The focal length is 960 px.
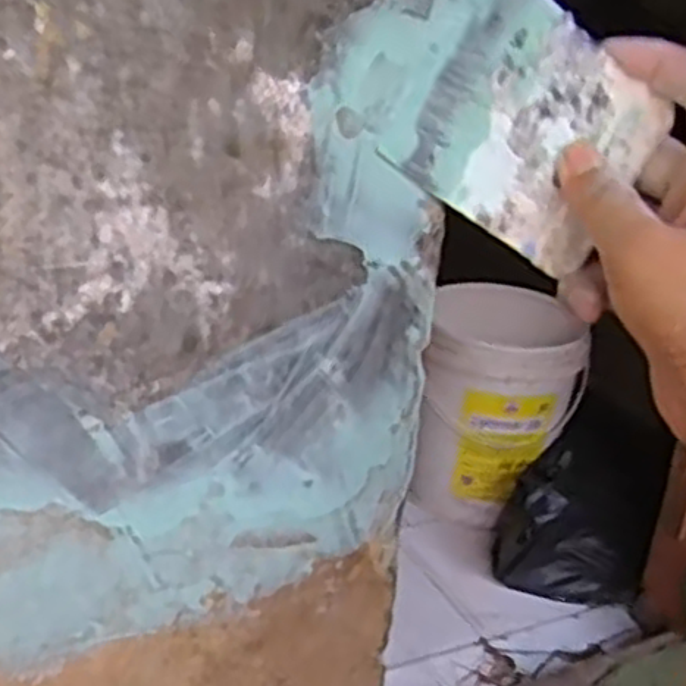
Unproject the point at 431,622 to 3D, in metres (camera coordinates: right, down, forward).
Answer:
(0.144, 0.459, 1.576)

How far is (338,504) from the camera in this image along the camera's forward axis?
1.316 feet

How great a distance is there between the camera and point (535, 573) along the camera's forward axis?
1642 mm

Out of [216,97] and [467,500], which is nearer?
[216,97]

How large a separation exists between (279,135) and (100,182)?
0.06 metres

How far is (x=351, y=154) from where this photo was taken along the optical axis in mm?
338

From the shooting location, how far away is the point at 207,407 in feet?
1.16

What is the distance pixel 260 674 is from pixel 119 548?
0.10m

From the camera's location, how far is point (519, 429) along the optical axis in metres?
1.67

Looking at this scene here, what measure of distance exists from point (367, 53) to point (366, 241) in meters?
0.07

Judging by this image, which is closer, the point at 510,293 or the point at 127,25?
the point at 127,25

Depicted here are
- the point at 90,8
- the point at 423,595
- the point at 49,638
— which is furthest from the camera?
the point at 423,595

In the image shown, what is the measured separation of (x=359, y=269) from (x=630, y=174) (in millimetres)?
117

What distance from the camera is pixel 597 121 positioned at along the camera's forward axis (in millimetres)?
378

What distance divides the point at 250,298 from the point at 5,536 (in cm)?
12.2

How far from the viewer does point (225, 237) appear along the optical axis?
32.8 centimetres

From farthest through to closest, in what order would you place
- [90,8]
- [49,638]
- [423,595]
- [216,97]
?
1. [423,595]
2. [49,638]
3. [216,97]
4. [90,8]

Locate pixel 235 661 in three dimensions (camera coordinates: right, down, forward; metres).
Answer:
(-0.047, 0.138, 0.411)

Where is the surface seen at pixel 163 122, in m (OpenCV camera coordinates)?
(-0.057, -0.070, 0.301)

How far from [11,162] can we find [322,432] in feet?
0.53

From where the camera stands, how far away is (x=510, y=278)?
171.4 centimetres

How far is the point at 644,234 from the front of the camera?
0.33 metres
